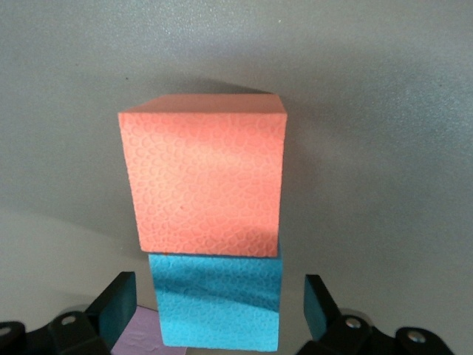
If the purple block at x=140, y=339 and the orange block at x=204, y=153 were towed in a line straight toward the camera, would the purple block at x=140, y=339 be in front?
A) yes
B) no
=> B
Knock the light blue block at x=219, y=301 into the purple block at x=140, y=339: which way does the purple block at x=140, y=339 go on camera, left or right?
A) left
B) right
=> A
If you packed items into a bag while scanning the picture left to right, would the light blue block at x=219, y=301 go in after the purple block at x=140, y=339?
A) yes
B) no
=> A
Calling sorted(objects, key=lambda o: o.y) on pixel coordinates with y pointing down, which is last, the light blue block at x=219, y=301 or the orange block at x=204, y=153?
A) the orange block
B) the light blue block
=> B
